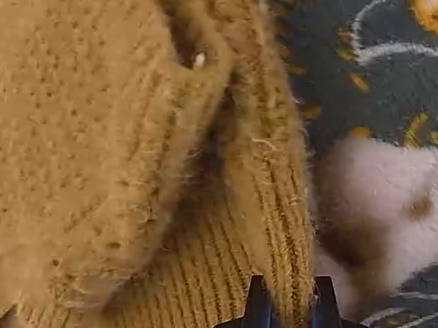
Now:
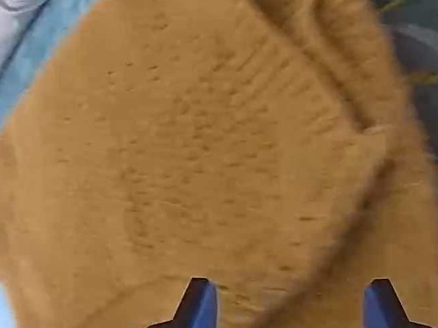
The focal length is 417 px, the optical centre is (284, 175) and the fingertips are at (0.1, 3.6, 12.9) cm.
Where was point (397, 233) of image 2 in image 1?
[249, 203]
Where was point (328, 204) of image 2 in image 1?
[140, 165]
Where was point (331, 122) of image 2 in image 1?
[150, 53]
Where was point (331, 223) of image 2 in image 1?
[145, 190]
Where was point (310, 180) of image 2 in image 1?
[131, 132]
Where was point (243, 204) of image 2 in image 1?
[79, 161]
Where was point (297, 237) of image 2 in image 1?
[118, 206]
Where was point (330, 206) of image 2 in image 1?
[142, 168]
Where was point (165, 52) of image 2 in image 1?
out of view
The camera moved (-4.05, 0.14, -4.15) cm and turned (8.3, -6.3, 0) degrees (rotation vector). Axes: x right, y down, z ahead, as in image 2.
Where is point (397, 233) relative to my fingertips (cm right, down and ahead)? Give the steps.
Match in image 1: (249, 203)
Lens distortion: small
Without the rotation = (249, 203) rotated by (-8.3, 6.3, 0) degrees = (295, 265)
Disparity in x = 295 - 397 = -102 px
Pixels from centre = 295 - 284 = 11 px
Depth = (focal length × move right - pixels from centre × move ahead) / disparity = (417 × (-4.05) - 11 × (-4.15)) / (-102) = (-1688.85 - (-45.65)) / (-102) = -1643.2 / (-102) = 16.1 cm
Right of the camera = (x - centre x) × depth / focal length = (397 - 284) × 16.1 / 417 = 4.4 cm
Down from the camera = (y - centre y) × depth / focal length = (233 - 175) × 16.1 / 417 = 2.2 cm
Offset = (right, down, depth) - fingertips = (4.4, 2.2, 16.1) - (0.1, 3.6, 12.9) = (4.3, -1.4, 3.2) cm
Between the fingers? no
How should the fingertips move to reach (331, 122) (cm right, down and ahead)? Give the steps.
Match in image 1: (150, 53)
Lens distortion: noticeable, but triangulation still works here
Without the rotation = (150, 53) rotated by (-8.3, 6.3, 0) degrees = (202, 119)
Disparity in x = 202 - 331 = -129 px
Pixels from centre = 202 - 284 = -82 px
Depth = (focal length × move right - pixels from centre × move ahead) / disparity = (417 × (-4.05) - (-82) × (-4.15)) / (-129) = (-1688.85 - 340.3) / (-129) = -2029.15 / (-129) = 15.7 cm
Right of the camera = (x - centre x) × depth / focal length = (331 - 284) × 15.7 / 417 = 1.8 cm
Down from the camera = (y - centre y) × depth / focal length = (122 - 175) × 15.7 / 417 = -2.0 cm
Offset = (right, down, depth) - fingertips = (1.8, -2.0, 15.7) - (0.1, 3.6, 12.9) = (1.7, -5.6, 2.8) cm
Between the fingers? no
